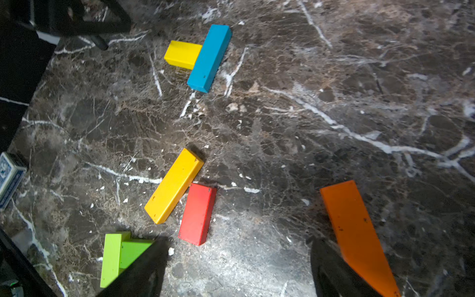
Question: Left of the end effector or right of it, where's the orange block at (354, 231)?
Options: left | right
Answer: right

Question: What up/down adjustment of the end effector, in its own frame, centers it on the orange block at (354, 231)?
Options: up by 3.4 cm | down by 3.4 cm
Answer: down by 3.4 cm

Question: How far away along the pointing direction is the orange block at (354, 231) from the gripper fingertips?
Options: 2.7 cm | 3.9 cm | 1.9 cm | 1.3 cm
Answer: 3.9 cm

